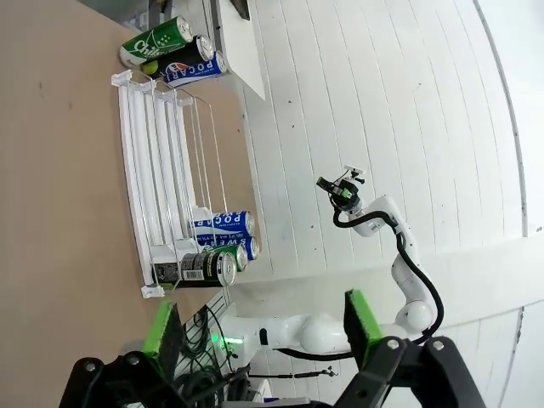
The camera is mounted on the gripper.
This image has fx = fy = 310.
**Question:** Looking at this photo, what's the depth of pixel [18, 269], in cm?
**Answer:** 25.4 centimeters

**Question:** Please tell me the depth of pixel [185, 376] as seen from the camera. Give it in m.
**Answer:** 0.747 meters

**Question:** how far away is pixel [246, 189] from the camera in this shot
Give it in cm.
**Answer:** 105.4 centimeters

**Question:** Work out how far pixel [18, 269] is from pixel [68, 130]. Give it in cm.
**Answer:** 19.8 centimeters

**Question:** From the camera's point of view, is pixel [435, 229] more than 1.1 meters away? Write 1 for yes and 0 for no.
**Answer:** 1

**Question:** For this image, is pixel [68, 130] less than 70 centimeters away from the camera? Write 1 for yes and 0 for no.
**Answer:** 1

